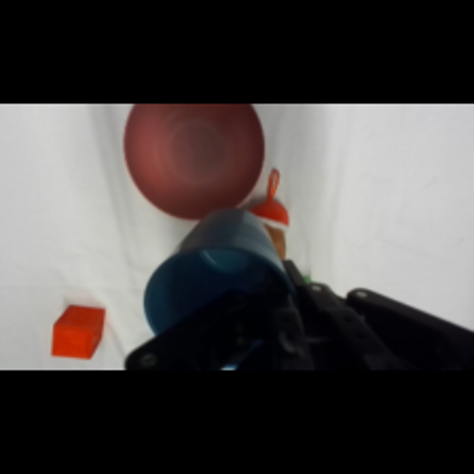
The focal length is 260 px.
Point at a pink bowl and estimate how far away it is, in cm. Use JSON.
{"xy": [195, 159], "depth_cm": 37.6}
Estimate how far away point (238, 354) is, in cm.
11.2
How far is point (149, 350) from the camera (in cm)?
8.4
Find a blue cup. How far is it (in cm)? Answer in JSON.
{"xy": [216, 276], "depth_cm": 19.5}
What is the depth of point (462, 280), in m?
0.517
